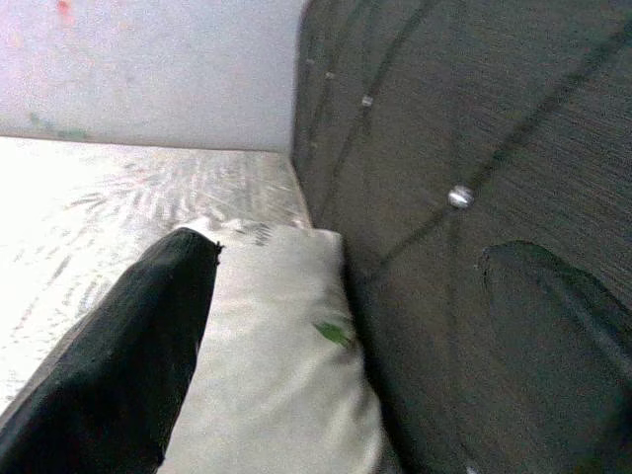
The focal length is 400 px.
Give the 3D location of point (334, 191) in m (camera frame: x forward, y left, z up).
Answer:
(0.765, -0.033, 0.082)

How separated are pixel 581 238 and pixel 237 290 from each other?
0.356 m

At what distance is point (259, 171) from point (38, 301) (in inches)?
27.12

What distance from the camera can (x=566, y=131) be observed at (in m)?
0.227

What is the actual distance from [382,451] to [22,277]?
26.46 inches

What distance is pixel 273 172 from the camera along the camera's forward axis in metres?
1.207

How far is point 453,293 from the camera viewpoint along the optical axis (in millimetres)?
345

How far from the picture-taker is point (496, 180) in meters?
0.288

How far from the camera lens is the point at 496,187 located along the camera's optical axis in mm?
288

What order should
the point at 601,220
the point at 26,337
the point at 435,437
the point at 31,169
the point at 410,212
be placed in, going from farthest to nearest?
1. the point at 31,169
2. the point at 26,337
3. the point at 410,212
4. the point at 435,437
5. the point at 601,220

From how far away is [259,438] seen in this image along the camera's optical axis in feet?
1.044

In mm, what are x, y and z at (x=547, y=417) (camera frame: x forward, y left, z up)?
(79, -45, -35)

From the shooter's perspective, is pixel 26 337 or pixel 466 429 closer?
pixel 466 429

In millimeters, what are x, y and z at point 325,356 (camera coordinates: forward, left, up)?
(410, -9, -124)

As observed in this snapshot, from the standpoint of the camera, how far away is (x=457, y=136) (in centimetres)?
33.7

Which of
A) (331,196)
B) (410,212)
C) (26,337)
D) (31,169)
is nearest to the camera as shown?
(410,212)

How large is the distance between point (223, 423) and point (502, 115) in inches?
12.38

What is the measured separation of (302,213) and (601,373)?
0.933m

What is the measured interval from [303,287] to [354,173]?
0.743 ft

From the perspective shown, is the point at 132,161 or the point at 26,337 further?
the point at 132,161

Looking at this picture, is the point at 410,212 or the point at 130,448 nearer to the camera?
the point at 130,448

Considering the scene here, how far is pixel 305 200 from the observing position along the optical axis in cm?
104.9

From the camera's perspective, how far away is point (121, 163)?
3.823ft
